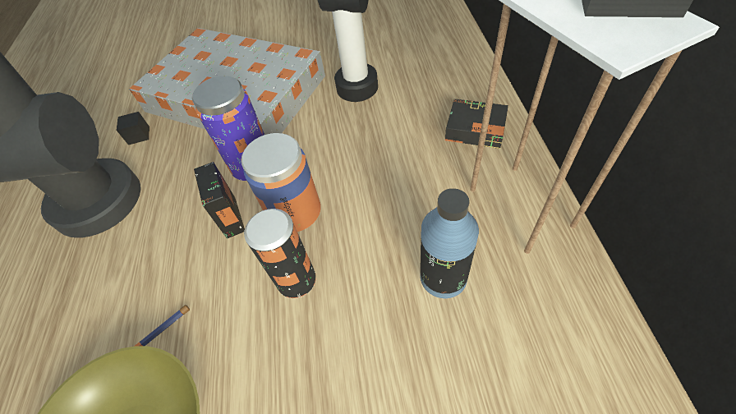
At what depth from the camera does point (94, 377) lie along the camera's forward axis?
460 mm

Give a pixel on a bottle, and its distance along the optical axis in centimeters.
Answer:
(448, 245), 40.9 centimeters

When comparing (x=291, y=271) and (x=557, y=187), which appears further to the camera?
(x=291, y=271)

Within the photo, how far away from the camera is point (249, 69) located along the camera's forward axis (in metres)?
0.733

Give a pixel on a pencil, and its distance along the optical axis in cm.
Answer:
[163,326], 51.2 cm

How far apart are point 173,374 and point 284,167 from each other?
0.268 metres

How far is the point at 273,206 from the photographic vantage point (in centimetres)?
52.7

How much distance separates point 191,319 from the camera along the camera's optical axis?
52.3 cm

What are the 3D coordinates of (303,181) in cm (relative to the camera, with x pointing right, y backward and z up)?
(-8.3, -51.9, 3.2)

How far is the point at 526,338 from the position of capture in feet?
1.543

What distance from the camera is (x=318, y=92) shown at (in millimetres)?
764

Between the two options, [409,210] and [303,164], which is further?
[409,210]

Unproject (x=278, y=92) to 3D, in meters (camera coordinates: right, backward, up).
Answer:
(-0.151, -0.687, 0.194)

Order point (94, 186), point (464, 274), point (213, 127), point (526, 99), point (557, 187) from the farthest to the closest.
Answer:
point (526, 99), point (94, 186), point (213, 127), point (464, 274), point (557, 187)

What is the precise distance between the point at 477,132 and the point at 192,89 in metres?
0.495

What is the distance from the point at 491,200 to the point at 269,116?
1.228 ft

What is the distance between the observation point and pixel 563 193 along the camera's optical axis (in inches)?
22.88

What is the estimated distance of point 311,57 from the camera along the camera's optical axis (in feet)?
2.412

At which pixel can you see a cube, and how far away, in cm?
(133, 128), 70.6 cm

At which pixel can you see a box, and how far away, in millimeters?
(241, 58), 754 millimeters

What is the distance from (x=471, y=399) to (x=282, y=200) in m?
0.320
